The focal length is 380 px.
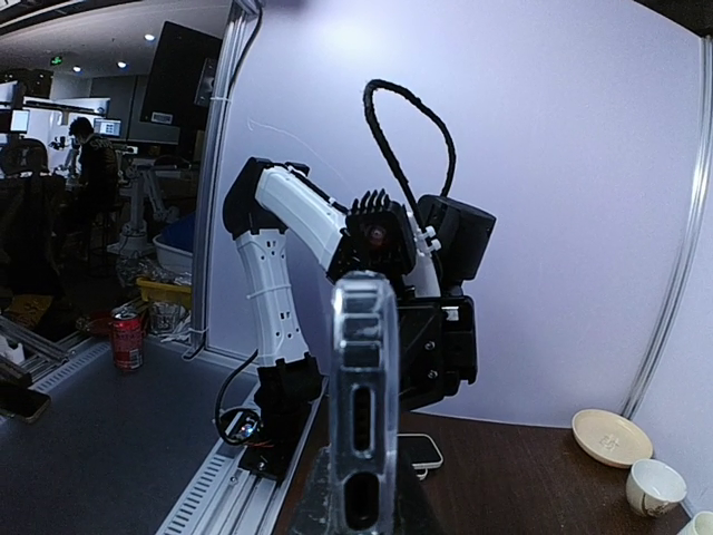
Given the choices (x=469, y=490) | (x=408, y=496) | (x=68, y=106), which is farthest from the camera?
(x=68, y=106)

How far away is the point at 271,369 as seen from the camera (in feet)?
1.623

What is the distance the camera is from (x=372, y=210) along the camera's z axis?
0.737ft

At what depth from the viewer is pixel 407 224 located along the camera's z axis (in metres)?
0.232

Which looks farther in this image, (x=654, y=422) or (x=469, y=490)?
(x=654, y=422)

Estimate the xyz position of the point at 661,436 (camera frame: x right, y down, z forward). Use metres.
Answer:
(0.647, 0.371, 0.579)

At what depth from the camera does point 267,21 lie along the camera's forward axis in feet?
2.016

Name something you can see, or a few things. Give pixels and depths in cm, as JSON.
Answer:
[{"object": "phone case", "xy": [362, 390], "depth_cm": 5.8}]

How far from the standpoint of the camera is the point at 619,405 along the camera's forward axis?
2.376ft

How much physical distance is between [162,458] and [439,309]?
0.467m

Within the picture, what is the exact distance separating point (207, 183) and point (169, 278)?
1.147 ft

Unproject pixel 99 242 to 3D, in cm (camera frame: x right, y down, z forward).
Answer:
(-258.0, -22.0, 310.4)

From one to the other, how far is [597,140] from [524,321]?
0.387 m

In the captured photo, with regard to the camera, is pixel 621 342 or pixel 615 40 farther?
pixel 621 342

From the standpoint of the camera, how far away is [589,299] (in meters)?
0.676

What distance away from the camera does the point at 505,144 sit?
62.9 centimetres

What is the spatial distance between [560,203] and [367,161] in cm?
37.4

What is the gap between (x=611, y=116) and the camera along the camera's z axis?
1.940 feet
